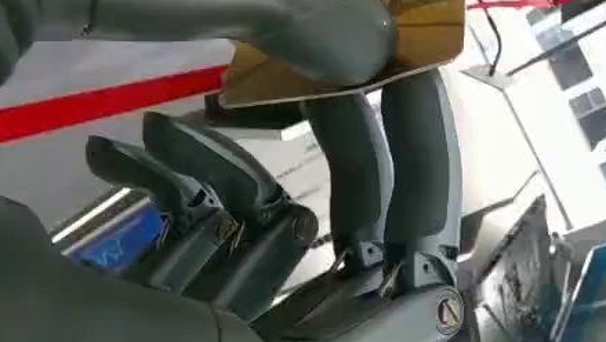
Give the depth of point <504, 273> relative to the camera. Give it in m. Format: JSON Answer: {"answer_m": 2.741}
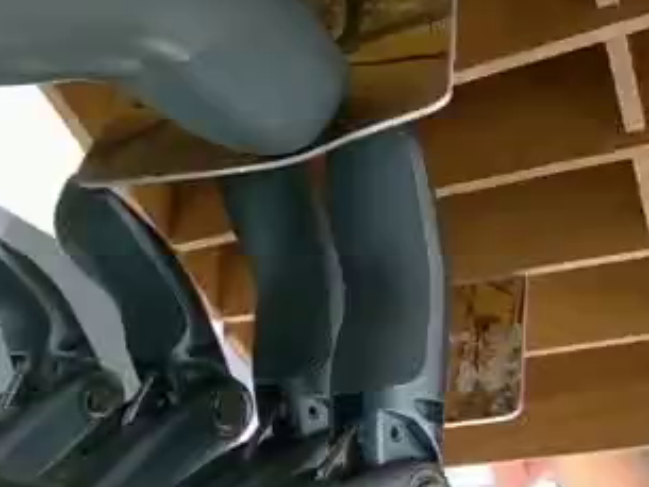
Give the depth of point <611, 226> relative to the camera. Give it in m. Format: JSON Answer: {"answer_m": 0.186}
